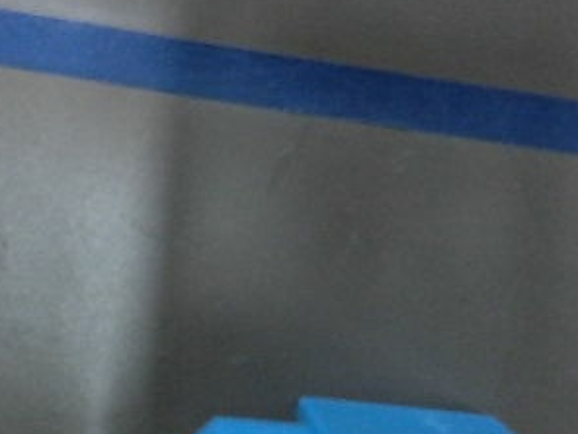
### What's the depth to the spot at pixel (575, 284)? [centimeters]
roughly 17.0 centimeters

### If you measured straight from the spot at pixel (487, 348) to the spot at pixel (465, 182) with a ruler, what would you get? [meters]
roughly 0.031 meters

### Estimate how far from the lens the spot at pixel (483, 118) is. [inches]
roughly 6.5 inches

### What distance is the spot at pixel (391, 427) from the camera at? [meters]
roughly 0.142 meters

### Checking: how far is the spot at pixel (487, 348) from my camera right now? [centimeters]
roughly 16.8 centimeters

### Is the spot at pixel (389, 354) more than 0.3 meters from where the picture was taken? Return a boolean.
false

